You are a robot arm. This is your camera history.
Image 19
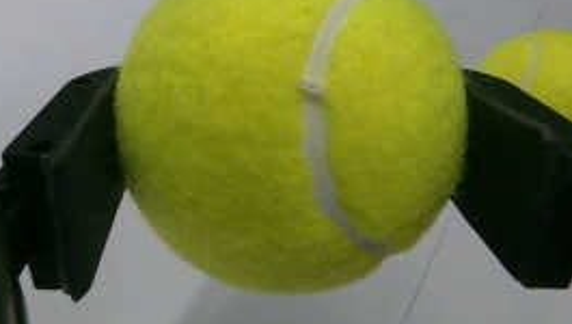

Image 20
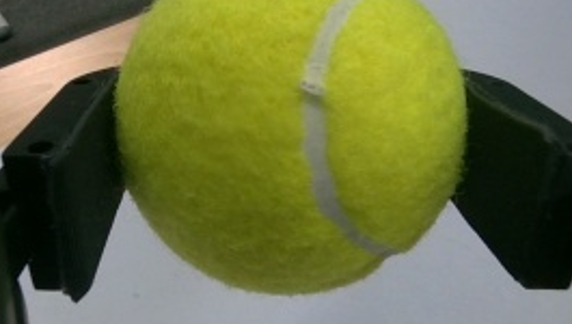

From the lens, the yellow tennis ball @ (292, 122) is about 7.5 centimeters away.
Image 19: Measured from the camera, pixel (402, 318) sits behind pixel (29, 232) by 11.7 centimeters.
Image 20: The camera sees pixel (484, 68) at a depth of 41.0 centimeters.
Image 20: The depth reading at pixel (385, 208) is 8.1 centimeters.
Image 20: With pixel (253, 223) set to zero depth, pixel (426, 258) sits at 20.8 centimeters.
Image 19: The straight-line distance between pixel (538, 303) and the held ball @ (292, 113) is 18.6 centimeters.
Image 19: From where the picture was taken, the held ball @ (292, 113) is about 7.5 centimeters away.
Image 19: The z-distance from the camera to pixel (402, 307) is 19.5 centimeters.
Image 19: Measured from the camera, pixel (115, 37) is 24.4 centimeters away.
